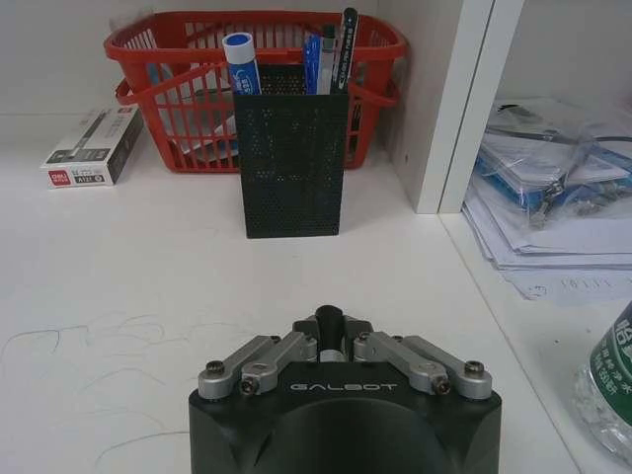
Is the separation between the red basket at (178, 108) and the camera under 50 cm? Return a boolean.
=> True
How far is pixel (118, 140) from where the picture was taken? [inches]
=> 15 in.
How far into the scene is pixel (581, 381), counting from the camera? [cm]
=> Around 19 cm.
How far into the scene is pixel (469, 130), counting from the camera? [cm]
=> Approximately 28 cm.
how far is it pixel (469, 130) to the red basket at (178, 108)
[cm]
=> That's roughly 23 cm.
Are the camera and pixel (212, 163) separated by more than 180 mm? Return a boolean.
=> True
